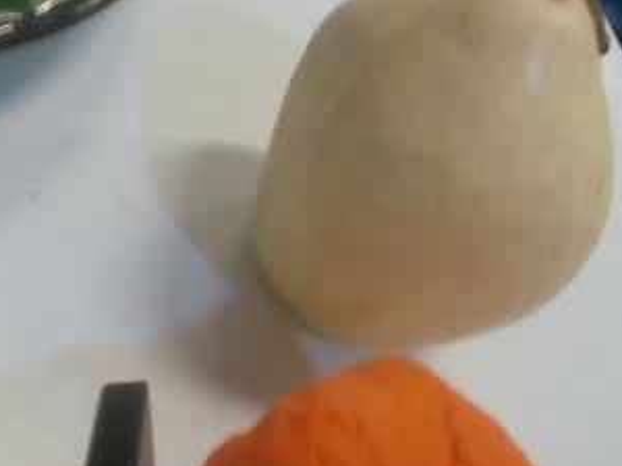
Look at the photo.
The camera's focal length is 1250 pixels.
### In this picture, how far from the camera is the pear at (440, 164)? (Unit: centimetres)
I'd estimate 23.5 centimetres.

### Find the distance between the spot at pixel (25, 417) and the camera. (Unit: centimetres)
It's roughly 23.9 centimetres from the lens.

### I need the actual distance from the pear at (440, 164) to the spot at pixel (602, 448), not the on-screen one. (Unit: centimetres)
Somewhere around 11.1 centimetres.

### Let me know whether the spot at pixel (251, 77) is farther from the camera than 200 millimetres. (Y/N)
Y

